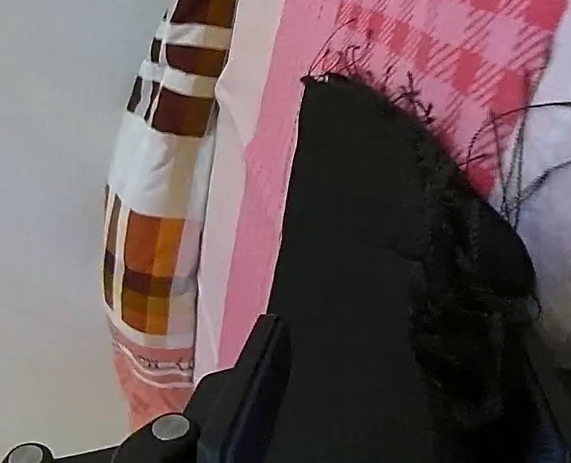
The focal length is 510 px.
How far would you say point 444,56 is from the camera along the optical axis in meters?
0.156

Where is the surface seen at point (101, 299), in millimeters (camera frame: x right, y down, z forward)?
(-327, 121, 859)

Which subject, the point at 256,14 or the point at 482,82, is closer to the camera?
the point at 482,82

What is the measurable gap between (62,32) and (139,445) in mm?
734

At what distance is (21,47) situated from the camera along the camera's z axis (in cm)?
65.7

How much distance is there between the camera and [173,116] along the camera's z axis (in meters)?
0.621

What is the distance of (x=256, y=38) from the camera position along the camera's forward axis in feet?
1.484

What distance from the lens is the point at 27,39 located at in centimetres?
65.5

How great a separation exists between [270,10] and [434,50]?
0.291 meters

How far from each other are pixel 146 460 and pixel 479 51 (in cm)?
13.7

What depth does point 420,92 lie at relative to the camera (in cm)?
17.0

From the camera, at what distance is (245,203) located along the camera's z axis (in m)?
0.438

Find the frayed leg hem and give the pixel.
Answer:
(395, 213)

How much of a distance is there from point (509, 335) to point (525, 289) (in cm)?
1.7

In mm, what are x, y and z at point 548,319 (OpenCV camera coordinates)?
(64, 23, 113)

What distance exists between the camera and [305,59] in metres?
0.302

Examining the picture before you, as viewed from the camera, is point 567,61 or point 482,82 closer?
point 567,61

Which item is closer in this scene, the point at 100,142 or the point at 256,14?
the point at 256,14
